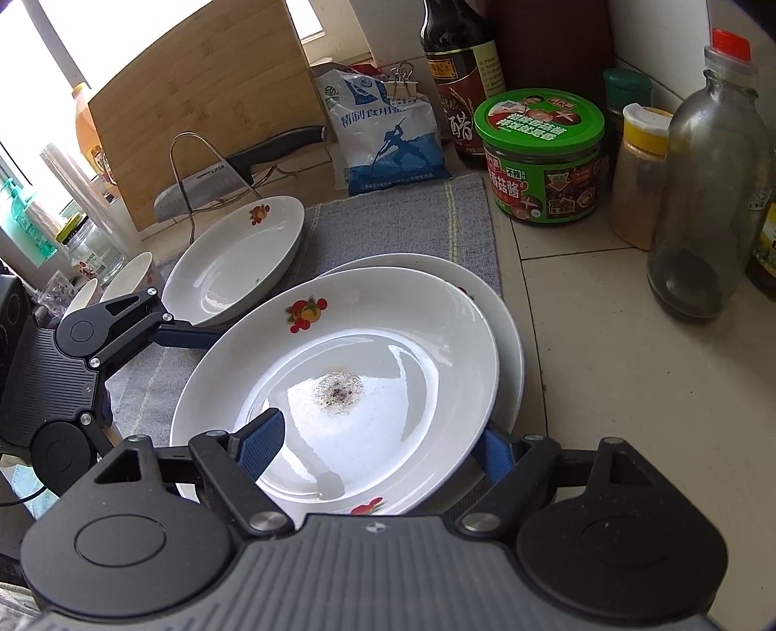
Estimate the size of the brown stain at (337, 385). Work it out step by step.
Physical size ≈ 2.4 cm
Edges: (330, 411), (343, 370)
Apparent size = √((343 - 330)² + (411 - 370)²) = 43 px
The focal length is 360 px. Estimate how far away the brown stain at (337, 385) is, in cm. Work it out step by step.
Depth = focal length × physical size / apparent size = 360 × 2.4 / 43 = 20.1 cm
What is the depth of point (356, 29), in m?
0.379
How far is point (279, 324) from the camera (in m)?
0.217
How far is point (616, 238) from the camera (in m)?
0.224
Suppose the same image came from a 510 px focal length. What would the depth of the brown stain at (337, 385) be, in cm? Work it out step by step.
Depth = focal length × physical size / apparent size = 510 × 2.4 / 43 = 28.5 cm
